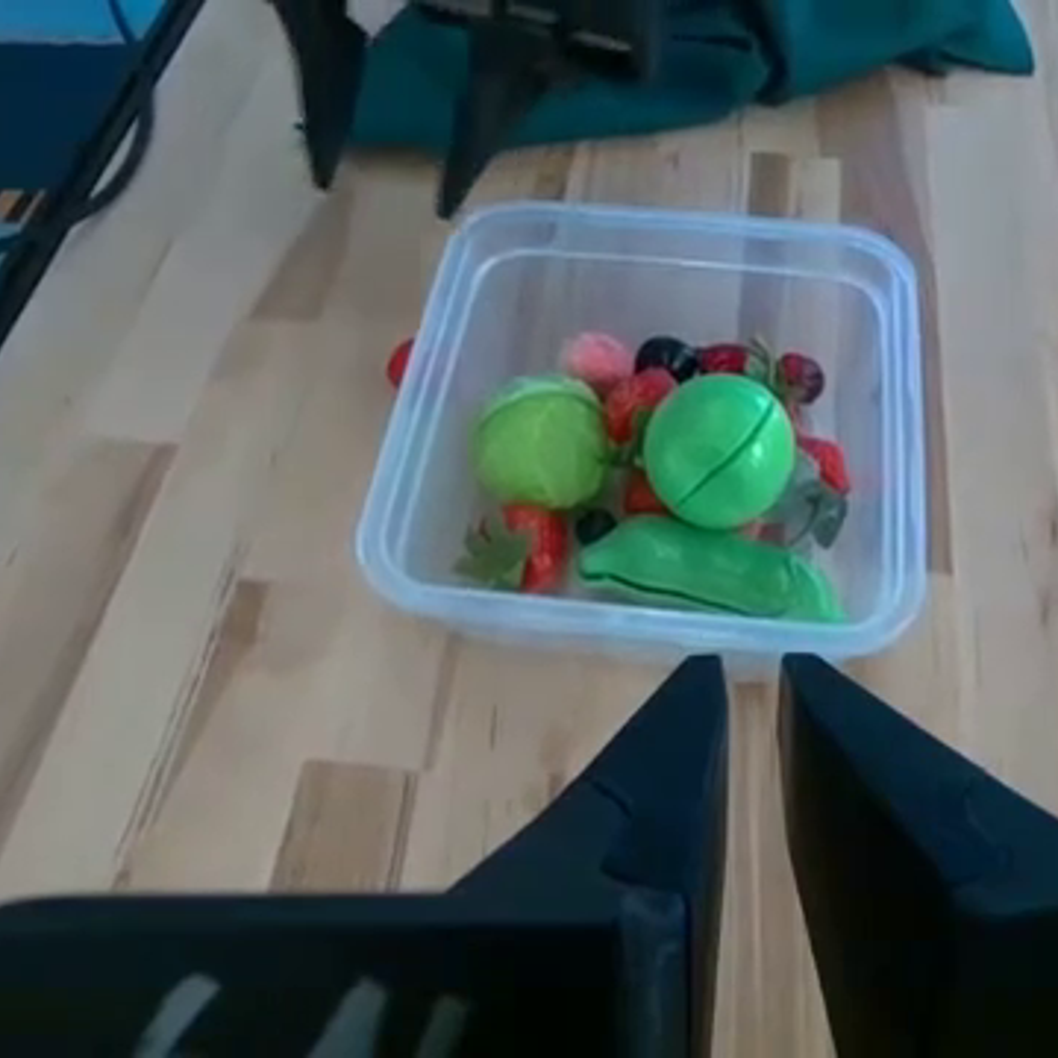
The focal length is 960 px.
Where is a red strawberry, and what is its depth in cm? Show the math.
Location: (645, 392)
Opposite edges: (610, 430), (660, 368)
Span in the image = sqrt((660 - 610)^2 + (430 - 368)^2) = 80 px
Actual span: about 3.0 cm
Depth = focal length * actual span / span in the image = 960 * 3.0 / 80 = 36.0 cm
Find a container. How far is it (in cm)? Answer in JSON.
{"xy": [559, 268], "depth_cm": 37.2}
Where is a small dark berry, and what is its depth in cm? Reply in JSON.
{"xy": [592, 524], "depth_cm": 34.2}
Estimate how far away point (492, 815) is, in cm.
31.0
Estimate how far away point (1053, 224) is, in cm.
44.7
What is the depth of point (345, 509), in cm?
36.6
